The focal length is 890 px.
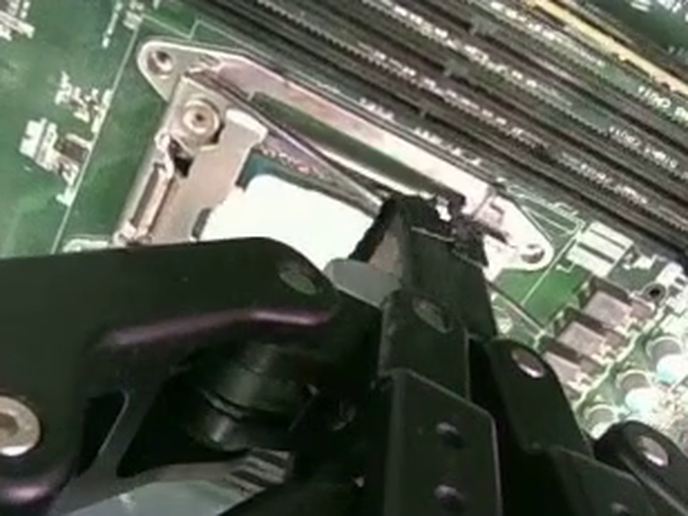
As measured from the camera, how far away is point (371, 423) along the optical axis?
94 mm

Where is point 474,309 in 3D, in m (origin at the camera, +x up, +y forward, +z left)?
(-0.008, 0.134, -0.020)

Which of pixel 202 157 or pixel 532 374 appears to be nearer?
pixel 532 374

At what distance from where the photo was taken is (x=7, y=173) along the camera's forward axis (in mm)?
211

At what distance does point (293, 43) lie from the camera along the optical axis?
18.6cm

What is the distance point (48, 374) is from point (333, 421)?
0.04 metres

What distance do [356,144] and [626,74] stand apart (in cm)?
5.9

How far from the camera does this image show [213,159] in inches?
7.75

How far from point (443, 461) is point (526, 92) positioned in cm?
11.9

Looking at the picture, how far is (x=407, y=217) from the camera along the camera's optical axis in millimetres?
148

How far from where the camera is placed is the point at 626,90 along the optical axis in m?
0.19

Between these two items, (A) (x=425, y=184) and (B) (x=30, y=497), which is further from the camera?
(A) (x=425, y=184)

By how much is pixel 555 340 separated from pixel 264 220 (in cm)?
7.8

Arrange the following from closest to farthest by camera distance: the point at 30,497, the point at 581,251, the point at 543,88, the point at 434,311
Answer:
1. the point at 30,497
2. the point at 434,311
3. the point at 543,88
4. the point at 581,251

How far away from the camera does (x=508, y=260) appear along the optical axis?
8.30 inches

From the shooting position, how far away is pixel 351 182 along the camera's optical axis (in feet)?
0.66

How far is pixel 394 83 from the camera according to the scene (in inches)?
7.39

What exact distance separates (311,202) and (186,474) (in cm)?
10.1

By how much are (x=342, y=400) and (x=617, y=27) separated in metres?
0.11

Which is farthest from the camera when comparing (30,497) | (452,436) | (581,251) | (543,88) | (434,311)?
(581,251)

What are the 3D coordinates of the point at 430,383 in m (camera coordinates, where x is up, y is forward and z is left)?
(-0.014, 0.099, -0.010)

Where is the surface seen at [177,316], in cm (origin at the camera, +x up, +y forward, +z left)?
(-0.6, 9.3, 1.7)

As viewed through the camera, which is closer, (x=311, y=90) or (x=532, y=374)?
(x=532, y=374)
